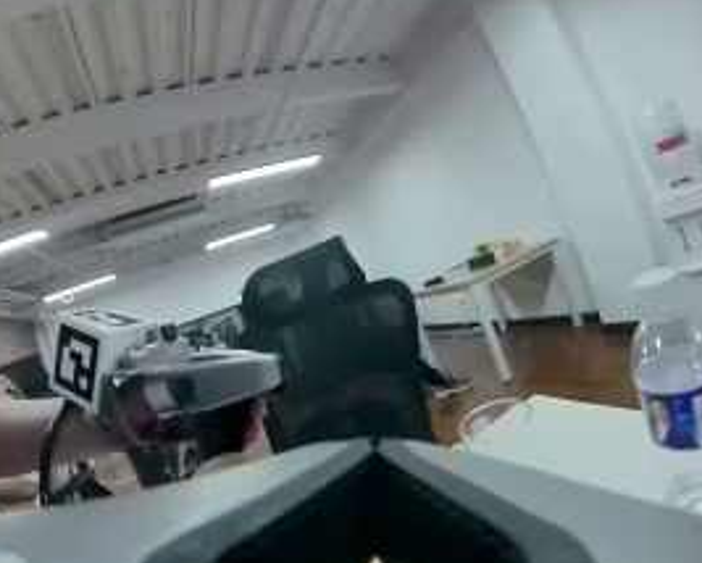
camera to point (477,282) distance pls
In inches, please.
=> 101.2 in
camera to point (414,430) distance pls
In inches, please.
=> 36.5 in
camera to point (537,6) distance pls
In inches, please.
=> 80.9 in
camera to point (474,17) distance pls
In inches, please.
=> 106.2 in
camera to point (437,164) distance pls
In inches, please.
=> 148.4 in
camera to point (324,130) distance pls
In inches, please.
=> 194.1 in
